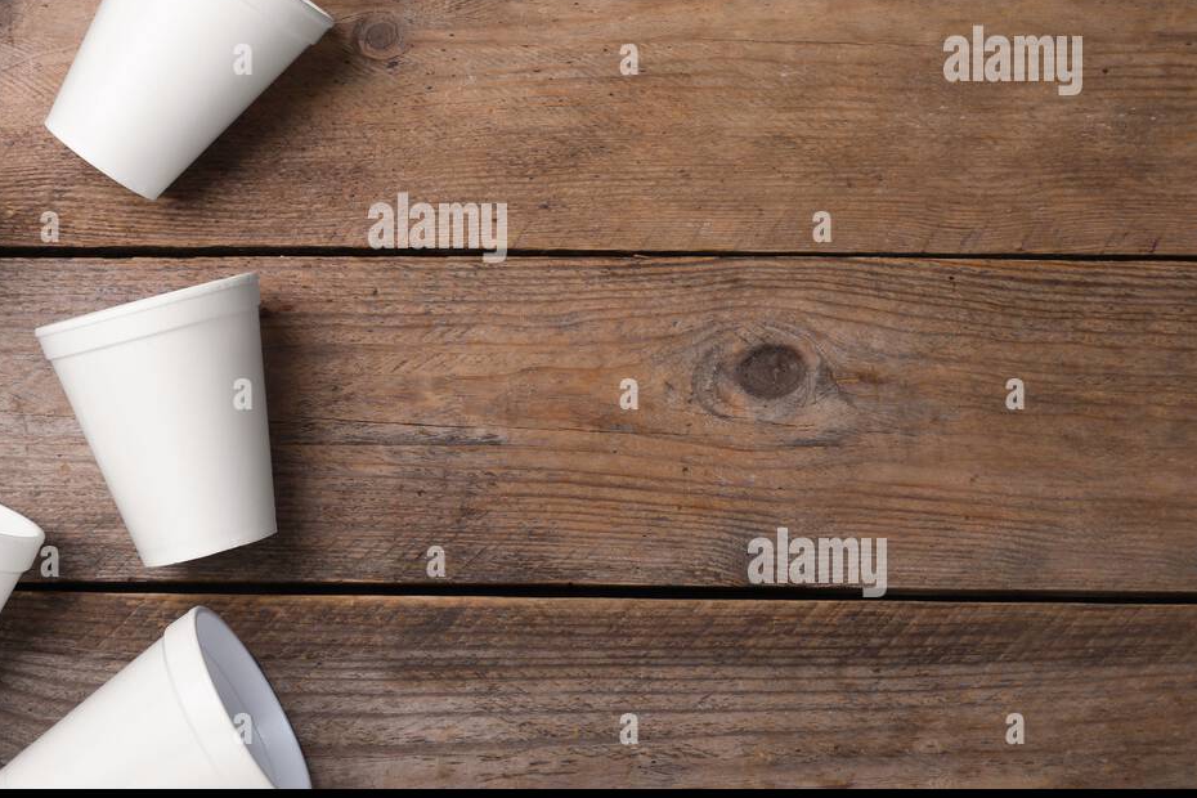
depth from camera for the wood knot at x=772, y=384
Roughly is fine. about 63 cm
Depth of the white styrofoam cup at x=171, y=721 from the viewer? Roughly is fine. about 56 cm
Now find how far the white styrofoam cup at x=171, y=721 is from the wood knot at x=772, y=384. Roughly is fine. about 24 cm
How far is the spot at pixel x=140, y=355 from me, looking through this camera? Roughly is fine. about 57 cm
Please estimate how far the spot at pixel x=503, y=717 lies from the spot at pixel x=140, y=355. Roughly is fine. about 18 cm
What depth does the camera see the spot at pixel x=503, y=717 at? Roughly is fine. about 62 cm
